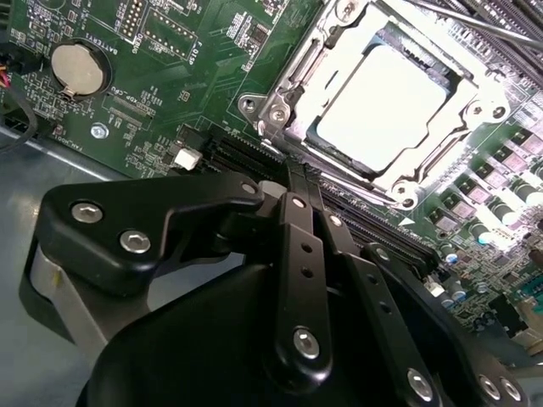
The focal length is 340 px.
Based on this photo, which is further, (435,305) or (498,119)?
(498,119)

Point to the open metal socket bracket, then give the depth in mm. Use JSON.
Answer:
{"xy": [280, 111], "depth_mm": 142}

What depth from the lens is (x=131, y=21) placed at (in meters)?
0.129

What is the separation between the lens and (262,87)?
142mm

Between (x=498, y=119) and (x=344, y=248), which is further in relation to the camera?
(x=498, y=119)

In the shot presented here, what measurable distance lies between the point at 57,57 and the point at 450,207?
18.7 cm

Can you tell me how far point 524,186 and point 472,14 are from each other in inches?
3.49

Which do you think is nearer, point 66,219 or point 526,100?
point 66,219

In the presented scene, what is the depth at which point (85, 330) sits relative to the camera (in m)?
0.064

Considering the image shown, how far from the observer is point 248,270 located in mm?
86

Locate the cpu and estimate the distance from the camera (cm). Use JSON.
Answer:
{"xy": [386, 105], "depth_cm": 13.7}

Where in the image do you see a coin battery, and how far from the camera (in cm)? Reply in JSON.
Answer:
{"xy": [77, 69], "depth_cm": 13.3}

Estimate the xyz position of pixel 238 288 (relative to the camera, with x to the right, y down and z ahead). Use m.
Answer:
(-0.007, 0.020, 0.079)

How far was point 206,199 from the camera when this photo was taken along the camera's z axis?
0.313 ft

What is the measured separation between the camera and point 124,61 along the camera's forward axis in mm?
137

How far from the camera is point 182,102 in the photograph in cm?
14.6

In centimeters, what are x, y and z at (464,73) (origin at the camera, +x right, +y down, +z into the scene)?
(7.9, -5.2, 13.5)

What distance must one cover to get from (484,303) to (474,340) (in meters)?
0.148

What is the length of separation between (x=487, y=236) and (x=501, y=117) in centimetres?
6.2

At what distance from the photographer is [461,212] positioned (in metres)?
0.166
